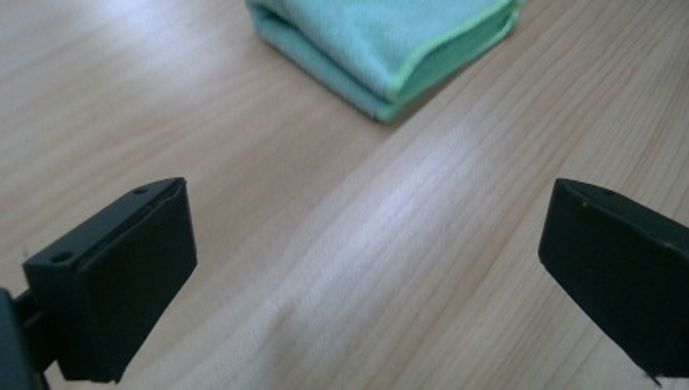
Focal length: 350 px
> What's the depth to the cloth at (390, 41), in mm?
180 mm.
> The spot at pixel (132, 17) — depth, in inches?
10 in.
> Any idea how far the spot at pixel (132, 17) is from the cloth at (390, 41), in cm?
19 cm.
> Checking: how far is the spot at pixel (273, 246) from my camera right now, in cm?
16 cm.
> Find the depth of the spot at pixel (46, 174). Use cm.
18 cm.
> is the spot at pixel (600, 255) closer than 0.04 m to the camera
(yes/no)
No.
